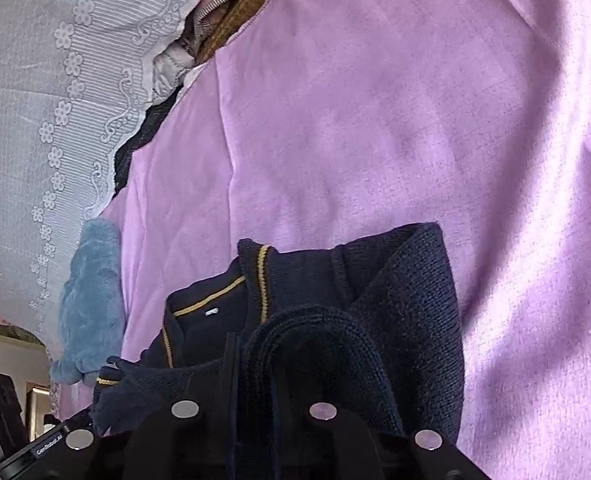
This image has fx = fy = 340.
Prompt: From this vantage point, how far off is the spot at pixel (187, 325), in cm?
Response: 27.8 cm.

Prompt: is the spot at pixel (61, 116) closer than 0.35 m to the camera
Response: No.

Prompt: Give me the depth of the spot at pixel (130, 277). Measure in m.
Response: 0.469 m.

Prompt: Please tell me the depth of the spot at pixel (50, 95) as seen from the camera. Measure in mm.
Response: 456 mm.

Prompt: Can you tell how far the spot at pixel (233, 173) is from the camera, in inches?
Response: 11.8 in.

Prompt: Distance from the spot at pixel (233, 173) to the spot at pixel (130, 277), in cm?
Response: 28.1 cm.

